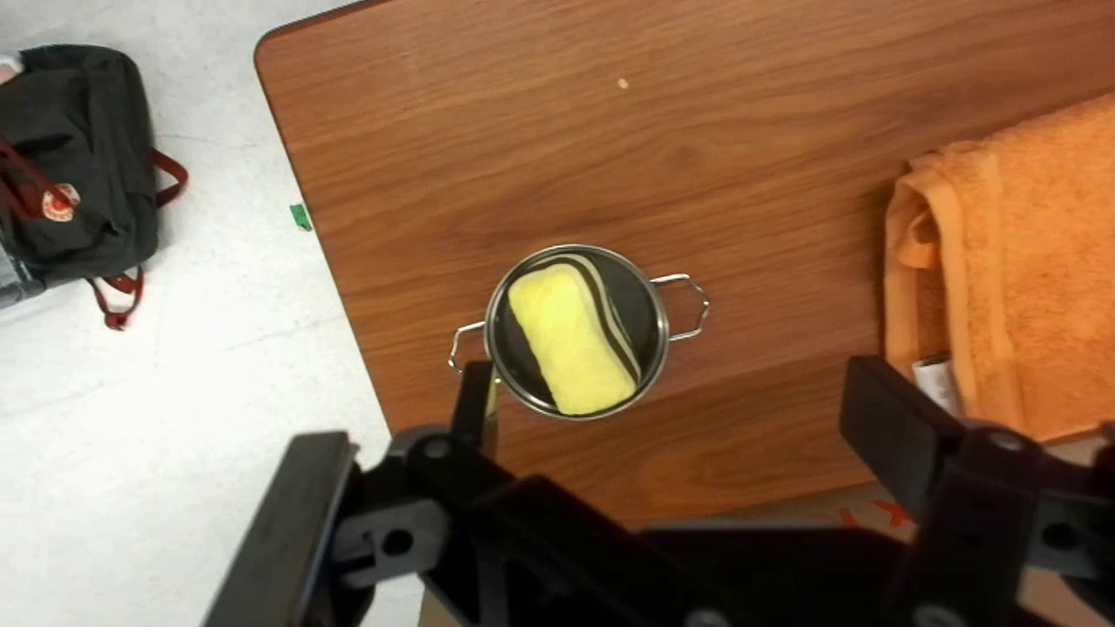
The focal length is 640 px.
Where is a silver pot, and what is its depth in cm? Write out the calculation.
Location: (632, 290)
Edge pixels: (552, 415), (604, 248)
Size in pixels = sqrt((604 - 552)**2 + (415 - 248)**2) = 175 px
Real size ~ 9.6 cm
Distance from the camera = focal length * real size / size in pixels = 640 * 9.6 / 175 = 35.1 cm
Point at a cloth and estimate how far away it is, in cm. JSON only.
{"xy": [1000, 214], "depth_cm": 30.6}
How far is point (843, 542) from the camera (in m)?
0.094
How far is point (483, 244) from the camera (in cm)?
36.0
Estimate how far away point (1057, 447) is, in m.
0.358
